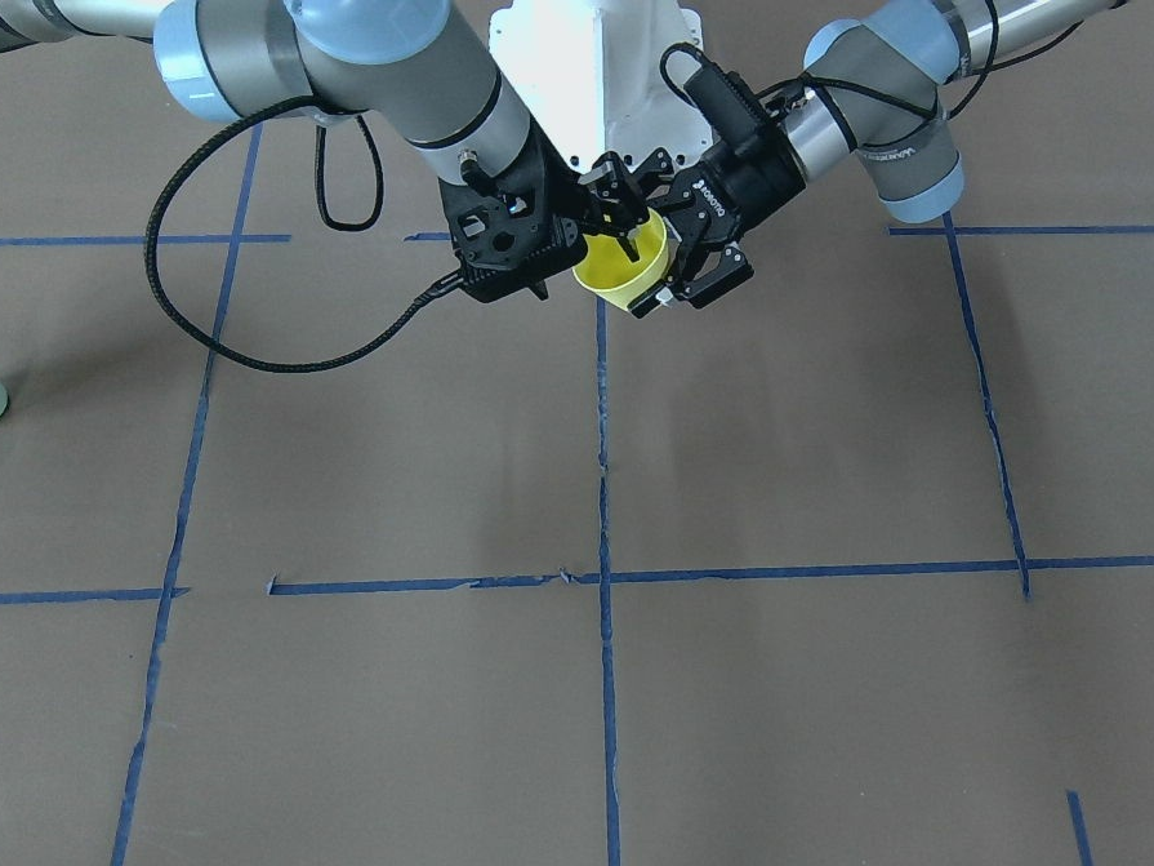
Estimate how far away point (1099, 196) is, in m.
1.05
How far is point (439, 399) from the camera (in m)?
0.90
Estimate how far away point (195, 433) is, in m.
0.88
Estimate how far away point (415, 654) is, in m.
0.80
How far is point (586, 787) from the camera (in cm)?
75.7
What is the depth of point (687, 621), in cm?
82.0
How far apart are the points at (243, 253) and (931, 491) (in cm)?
77.1
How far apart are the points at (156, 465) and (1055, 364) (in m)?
0.92
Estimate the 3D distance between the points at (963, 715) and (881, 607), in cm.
11.8
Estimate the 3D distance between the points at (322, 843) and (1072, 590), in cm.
70.6
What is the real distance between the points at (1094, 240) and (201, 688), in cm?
103.4
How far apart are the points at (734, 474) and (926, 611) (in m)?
0.22
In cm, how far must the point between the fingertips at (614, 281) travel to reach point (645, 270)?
4.3
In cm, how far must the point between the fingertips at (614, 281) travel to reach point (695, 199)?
9.8
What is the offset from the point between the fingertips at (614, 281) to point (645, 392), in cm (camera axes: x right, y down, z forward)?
2.3, 8.4, 14.5
